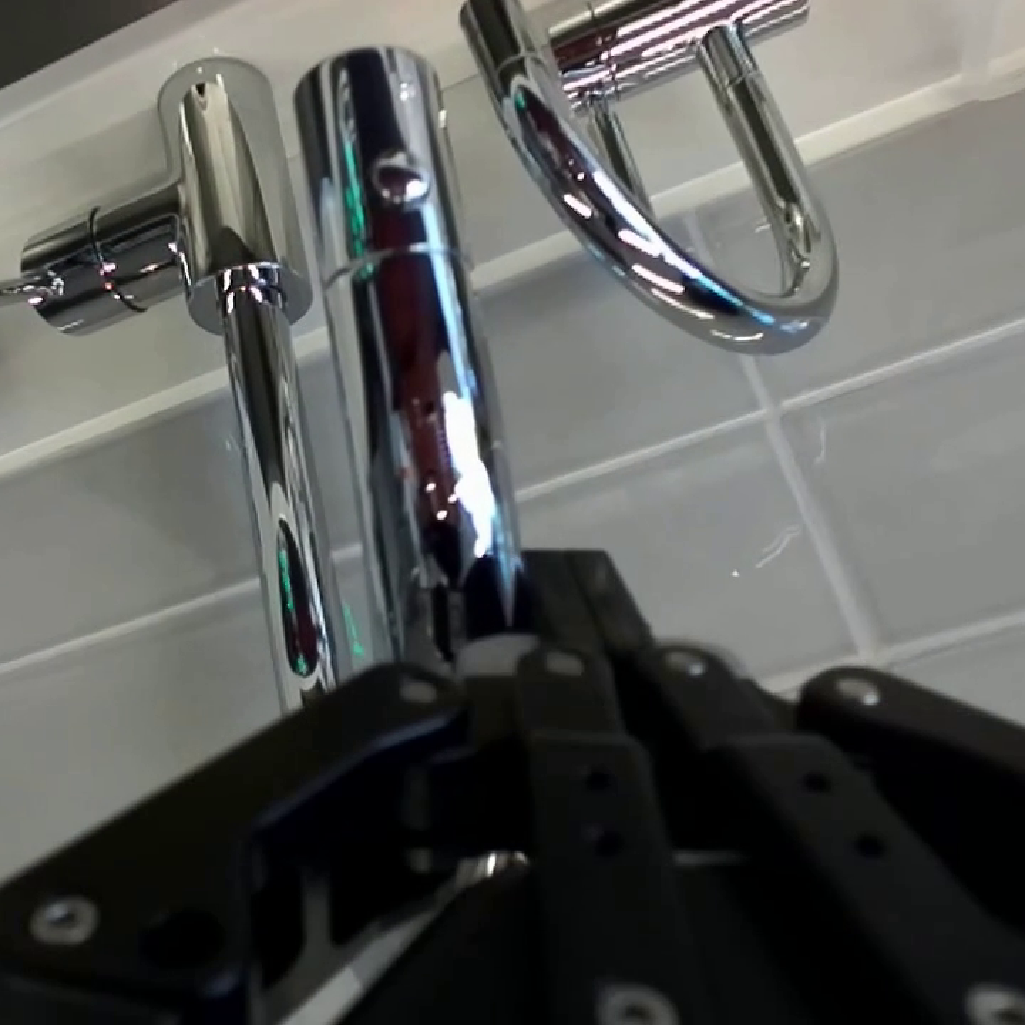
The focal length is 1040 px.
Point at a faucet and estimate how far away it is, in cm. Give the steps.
Location: (417, 389)
Opposite edges: (339, 369), (484, 348)
Span in pixels = √((484 - 339)² + (369 - 348)²) = 147 px
Physical span ≈ 2.5 cm
Depth = focal length · physical span / span in pixels = 1040 · 2.5 / 147 = 17.7 cm
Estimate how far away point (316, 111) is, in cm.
19.3
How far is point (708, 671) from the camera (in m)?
0.13
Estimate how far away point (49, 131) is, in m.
0.48
